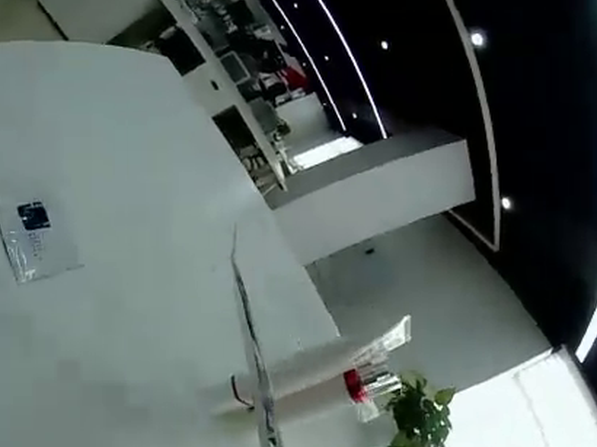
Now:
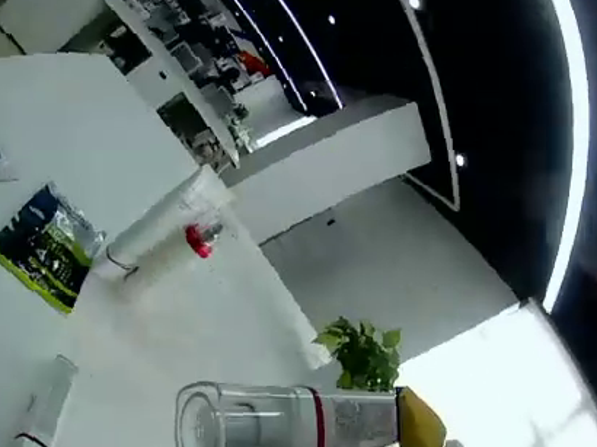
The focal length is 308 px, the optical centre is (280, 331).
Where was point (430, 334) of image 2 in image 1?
[463, 376]
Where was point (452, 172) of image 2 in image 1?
[495, 213]
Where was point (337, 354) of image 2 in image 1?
[391, 411]
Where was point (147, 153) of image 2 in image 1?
[225, 191]
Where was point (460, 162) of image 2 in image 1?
[506, 205]
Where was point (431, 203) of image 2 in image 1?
[470, 240]
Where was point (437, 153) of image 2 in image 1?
[482, 192]
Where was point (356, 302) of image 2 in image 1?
hidden
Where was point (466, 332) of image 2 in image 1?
[498, 376]
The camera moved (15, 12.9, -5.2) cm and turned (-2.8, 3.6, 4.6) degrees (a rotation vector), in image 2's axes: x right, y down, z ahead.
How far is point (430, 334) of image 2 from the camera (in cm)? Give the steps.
Match in image 1: (463, 376)
Lens distortion: too large to triangulate
Depth by eye ≈ 252.8 cm
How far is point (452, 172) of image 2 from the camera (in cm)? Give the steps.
Match in image 1: (495, 213)
Lens distortion: too large to triangulate
Depth by eye ≈ 251.1 cm
